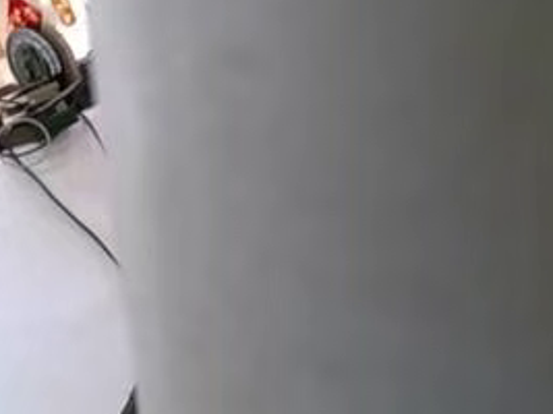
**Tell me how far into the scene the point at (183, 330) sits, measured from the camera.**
~0.057 meters

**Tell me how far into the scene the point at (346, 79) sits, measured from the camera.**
~0.045 meters

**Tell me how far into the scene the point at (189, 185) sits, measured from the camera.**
~0.052 meters

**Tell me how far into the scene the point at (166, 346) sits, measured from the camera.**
~0.059 meters

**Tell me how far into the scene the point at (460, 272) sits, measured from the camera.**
~0.046 meters

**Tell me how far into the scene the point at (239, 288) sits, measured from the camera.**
~0.052 meters

